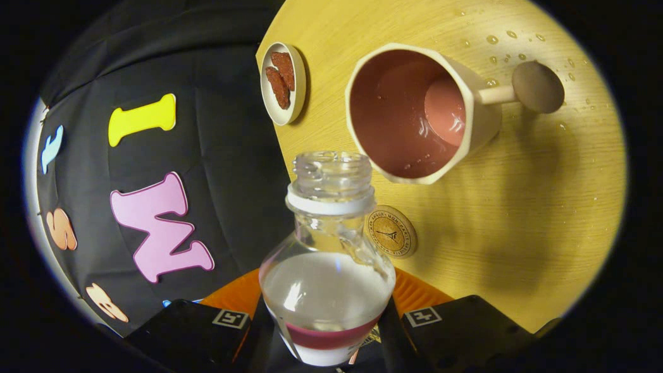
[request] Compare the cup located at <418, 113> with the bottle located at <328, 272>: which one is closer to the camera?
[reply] The bottle.
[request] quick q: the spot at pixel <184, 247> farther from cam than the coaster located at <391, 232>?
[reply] Yes.
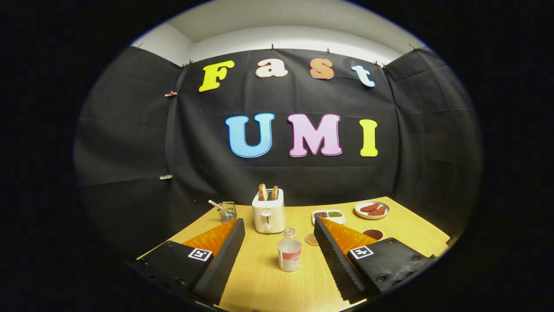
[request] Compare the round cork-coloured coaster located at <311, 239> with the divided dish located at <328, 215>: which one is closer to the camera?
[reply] The round cork-coloured coaster.
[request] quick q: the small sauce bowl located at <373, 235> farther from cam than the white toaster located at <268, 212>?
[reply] No.
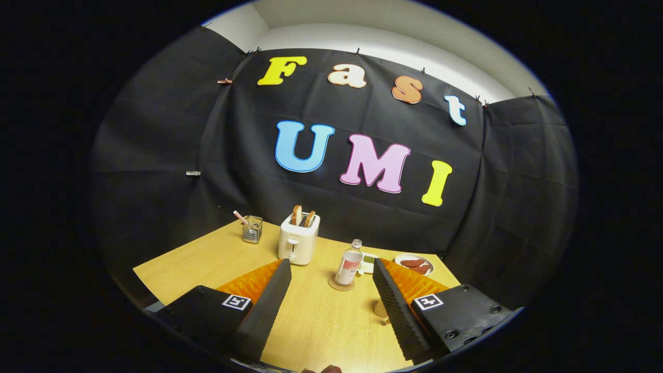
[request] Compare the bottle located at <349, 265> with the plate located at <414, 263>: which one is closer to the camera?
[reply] The bottle.
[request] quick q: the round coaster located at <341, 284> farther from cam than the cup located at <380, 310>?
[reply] Yes.
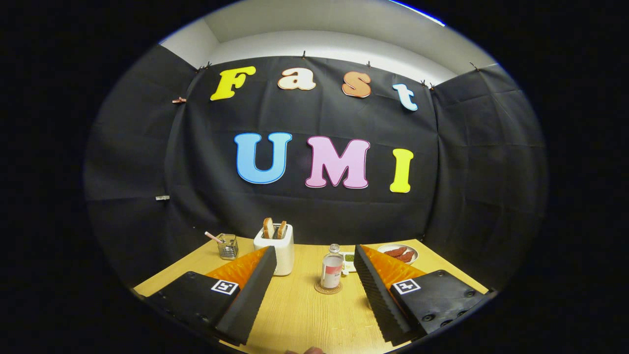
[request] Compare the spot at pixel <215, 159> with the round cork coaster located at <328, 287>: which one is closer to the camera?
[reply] The round cork coaster located at <328, 287>.
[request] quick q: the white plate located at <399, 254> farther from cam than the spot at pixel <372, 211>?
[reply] No.
